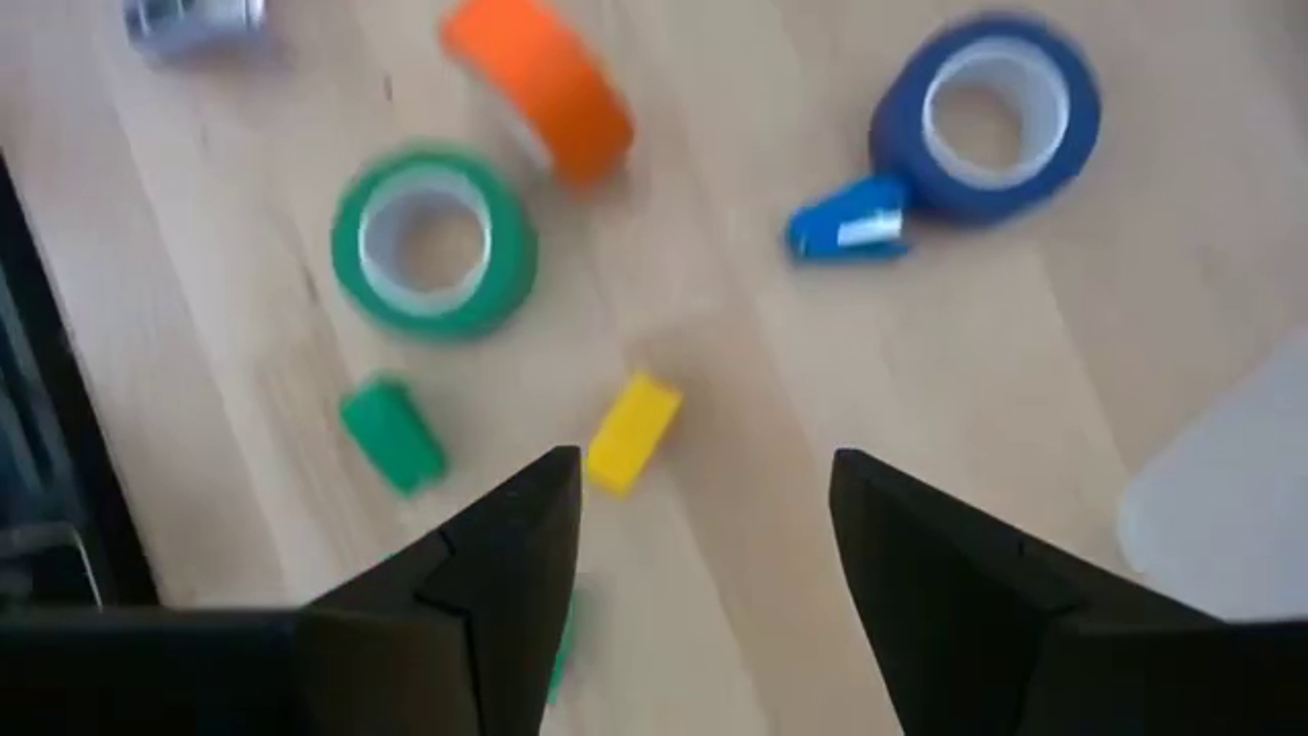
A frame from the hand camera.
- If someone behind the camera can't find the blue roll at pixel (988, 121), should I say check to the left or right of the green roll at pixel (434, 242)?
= right
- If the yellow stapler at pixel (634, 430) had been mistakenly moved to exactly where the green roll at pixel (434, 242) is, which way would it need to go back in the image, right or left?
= right
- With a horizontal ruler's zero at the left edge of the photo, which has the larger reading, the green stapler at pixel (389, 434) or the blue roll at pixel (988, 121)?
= the blue roll
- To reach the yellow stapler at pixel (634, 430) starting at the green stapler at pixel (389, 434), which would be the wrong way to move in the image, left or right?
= left
